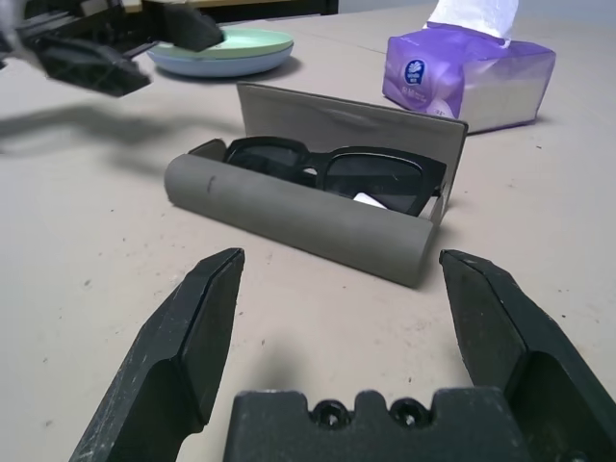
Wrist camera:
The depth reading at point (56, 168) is 0.257m.
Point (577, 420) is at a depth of 0.068m.
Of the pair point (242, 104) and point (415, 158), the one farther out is point (242, 104).
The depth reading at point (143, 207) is 0.225m.
